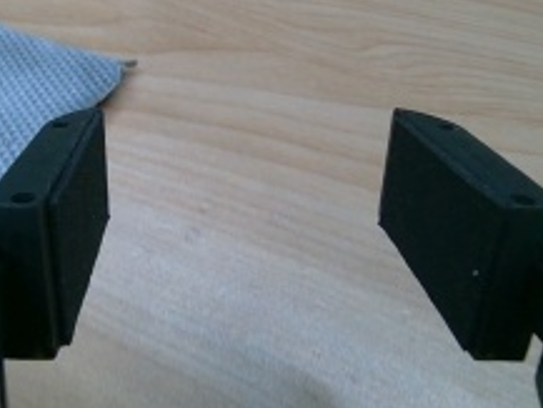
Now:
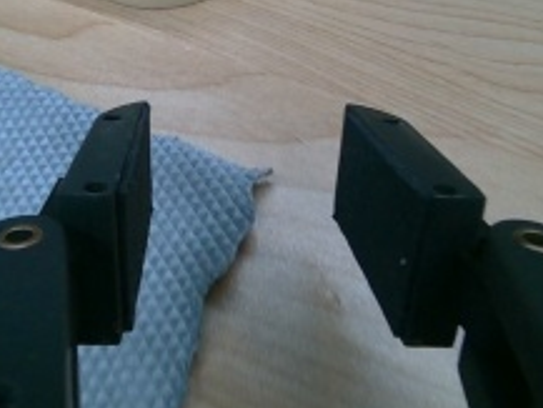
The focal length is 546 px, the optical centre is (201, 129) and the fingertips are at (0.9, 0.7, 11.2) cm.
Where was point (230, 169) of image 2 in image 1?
[108, 60]
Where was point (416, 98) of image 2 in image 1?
[243, 32]
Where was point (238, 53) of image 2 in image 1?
[127, 8]
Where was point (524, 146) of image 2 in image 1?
[306, 56]
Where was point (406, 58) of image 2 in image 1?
[240, 11]
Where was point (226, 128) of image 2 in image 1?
[111, 45]
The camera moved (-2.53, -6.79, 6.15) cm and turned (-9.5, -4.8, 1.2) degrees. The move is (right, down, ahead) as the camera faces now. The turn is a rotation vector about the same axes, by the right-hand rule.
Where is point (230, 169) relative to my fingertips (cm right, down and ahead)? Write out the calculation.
Match in image 1: (108, 60)
Lens distortion: small
Without the rotation = (108, 60) rotated by (9.5, 4.8, -1.2) degrees = (150, -32)
Disparity in y = -32 - 169 = -201 px
Pixels from centre = -32 - 129 = -161 px
Depth = (focal length * move down - pixels from centre * move ahead) / disparity = (546 * (-6.79) - (-161) * 6.15) / (-201) = (-3707.34 - (-990.15)) / (-201) = -2717.19 / (-201) = 13.5 cm
Right of the camera = (x - centre x) * depth / focal length = (230 - 201) * 13.5 / 546 = 0.7 cm
Down from the camera = (y - centre y) * depth / focal length = (169 - 129) * 13.5 / 546 = 1.0 cm
Offset = (right, down, depth) - fingertips = (0.7, 1.0, 13.5) - (0.9, 0.7, 11.2) = (-0.2, 0.3, 2.3) cm
Between the fingers? no
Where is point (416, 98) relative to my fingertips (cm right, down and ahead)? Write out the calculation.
Match in image 1: (243, 32)
Lens distortion: small
Without the rotation = (243, 32) rotated by (9.5, 4.8, -1.2) degrees = (289, -68)
Disparity in y = -68 - 98 = -166 px
Pixels from centre = -68 - 129 = -197 px
Depth = (focal length * move down - pixels from centre * move ahead) / disparity = (546 * (-6.79) - (-197) * 6.15) / (-166) = (-3707.34 - (-1211.55)) / (-166) = -2495.79 / (-166) = 15.0 cm
Right of the camera = (x - centre x) * depth / focal length = (416 - 201) * 15.0 / 546 = 5.9 cm
Down from the camera = (y - centre y) * depth / focal length = (98 - 129) * 15.0 / 546 = -0.9 cm
Offset = (right, down, depth) - fingertips = (5.9, -0.9, 15.0) - (0.9, 0.7, 11.2) = (5.0, -1.6, 3.8) cm
Between the fingers? no
